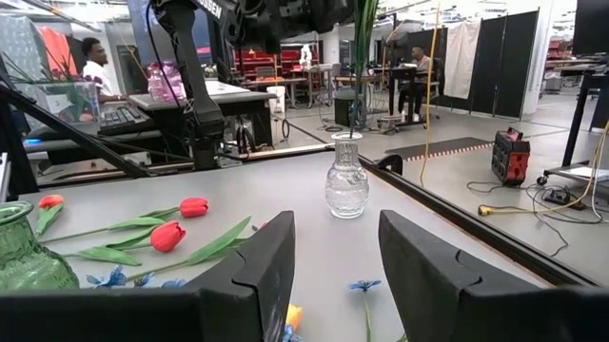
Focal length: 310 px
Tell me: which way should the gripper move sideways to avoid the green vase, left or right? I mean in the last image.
right
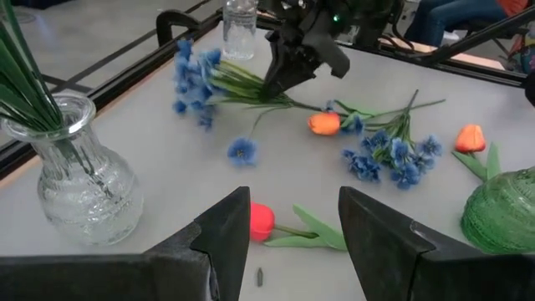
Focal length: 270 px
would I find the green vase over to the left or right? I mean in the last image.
right
